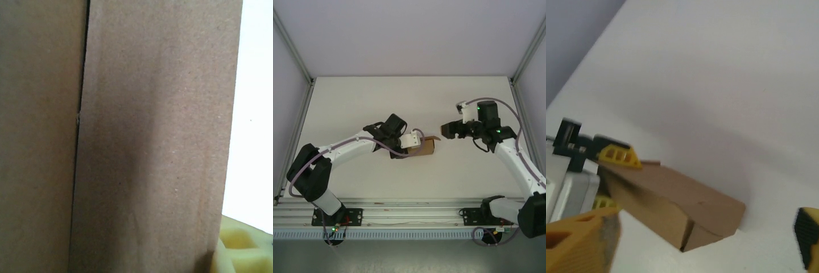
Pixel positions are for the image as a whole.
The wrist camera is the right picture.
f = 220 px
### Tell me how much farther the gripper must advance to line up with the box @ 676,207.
7.2 centimetres.

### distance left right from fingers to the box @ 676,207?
Left: 2.6 centimetres.

